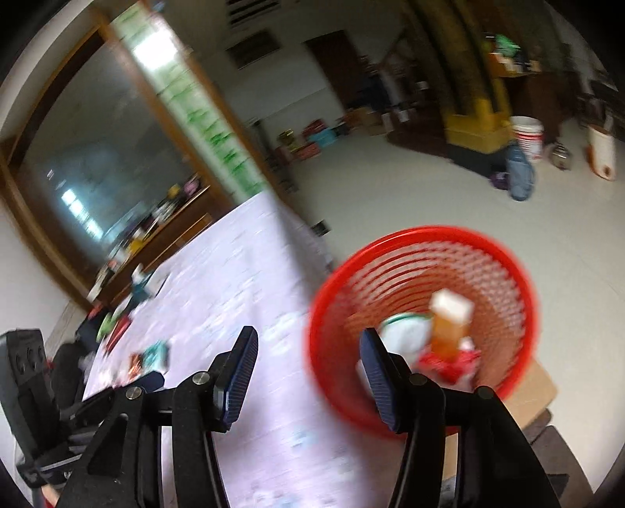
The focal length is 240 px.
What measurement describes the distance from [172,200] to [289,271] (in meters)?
1.086

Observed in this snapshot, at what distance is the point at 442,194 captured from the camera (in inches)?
59.43

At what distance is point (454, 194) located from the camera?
1.442 meters

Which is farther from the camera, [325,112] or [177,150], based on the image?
[325,112]

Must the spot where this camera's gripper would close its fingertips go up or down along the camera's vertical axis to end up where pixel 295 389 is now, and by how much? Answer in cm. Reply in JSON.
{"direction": "down", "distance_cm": 7.9}

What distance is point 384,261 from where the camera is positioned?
265 mm

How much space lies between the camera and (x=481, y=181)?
1.383 meters

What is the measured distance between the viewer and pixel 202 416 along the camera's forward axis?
2.31 inches

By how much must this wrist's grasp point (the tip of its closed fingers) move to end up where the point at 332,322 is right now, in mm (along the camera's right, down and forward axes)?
(25, 19, 116)

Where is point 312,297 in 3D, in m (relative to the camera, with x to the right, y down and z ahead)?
(0.007, 0.037, 0.320)

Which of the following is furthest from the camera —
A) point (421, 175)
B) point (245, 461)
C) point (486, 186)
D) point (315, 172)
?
point (315, 172)

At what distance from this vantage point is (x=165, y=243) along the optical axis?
115.5cm

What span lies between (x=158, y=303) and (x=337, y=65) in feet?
16.255

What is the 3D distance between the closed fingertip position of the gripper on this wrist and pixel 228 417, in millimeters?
68

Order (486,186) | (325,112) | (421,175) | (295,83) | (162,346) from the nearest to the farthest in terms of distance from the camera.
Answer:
(162,346)
(486,186)
(421,175)
(295,83)
(325,112)

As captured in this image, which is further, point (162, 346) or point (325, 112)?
point (325, 112)

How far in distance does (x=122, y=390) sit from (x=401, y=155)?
2.790 meters

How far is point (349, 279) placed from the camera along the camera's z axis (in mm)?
261

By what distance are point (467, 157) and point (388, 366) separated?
2080mm

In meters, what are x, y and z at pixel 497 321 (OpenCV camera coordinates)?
(0.195, 0.053, 0.186)

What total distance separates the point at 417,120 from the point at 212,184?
2.473 m

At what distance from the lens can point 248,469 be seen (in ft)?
0.539

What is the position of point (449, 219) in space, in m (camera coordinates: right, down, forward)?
(0.905, -0.324, 1.326)

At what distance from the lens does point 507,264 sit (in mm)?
160

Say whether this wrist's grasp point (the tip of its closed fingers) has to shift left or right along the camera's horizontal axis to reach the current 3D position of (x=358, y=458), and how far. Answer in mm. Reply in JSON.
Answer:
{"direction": "right", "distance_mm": 38}

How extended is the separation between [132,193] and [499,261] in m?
1.619

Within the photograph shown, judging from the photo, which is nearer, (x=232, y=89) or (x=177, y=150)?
(x=177, y=150)
